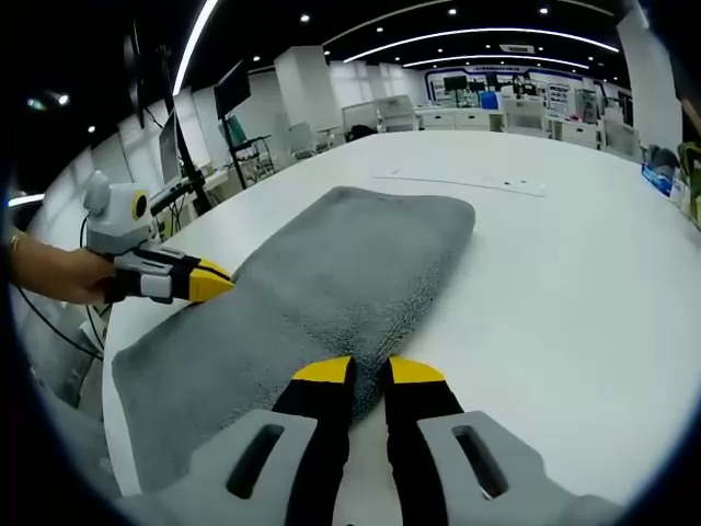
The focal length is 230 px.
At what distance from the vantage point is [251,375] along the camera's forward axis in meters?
0.121

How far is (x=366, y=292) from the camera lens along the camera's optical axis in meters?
0.152

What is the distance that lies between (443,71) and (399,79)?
53.07 inches

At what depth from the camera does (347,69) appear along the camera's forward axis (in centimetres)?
438.0

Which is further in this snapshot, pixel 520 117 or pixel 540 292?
pixel 520 117

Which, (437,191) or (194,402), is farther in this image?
(437,191)

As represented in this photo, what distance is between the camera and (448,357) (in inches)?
4.66

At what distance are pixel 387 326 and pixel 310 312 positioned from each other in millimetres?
53

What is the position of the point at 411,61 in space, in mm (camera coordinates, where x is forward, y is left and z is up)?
(5004, -1446, 5780)

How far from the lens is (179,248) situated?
1.297ft

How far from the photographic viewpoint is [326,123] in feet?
12.563

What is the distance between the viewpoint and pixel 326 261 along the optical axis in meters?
0.187

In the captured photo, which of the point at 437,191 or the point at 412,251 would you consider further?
the point at 437,191

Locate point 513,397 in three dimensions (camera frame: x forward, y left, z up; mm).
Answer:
(86, -79, -74)

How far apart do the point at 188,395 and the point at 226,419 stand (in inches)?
1.77

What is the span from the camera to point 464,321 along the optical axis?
5.32 inches

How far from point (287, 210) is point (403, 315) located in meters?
0.301
